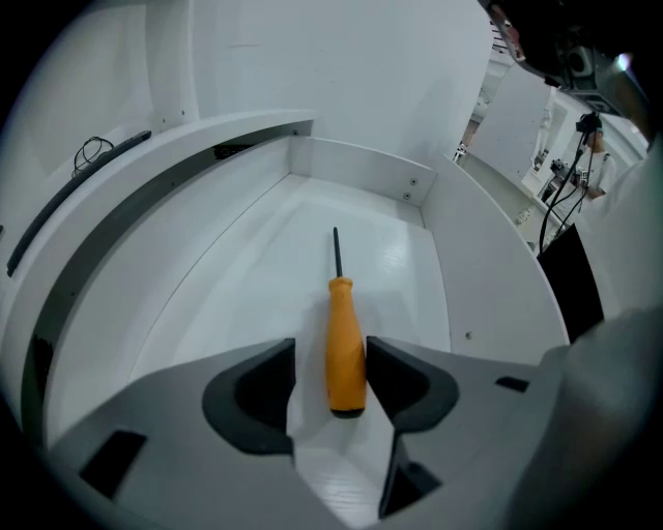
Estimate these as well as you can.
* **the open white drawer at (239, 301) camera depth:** 121 mm.
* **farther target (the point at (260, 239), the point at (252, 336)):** The point at (260, 239).
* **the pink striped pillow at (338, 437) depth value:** Can't see any pink striped pillow.
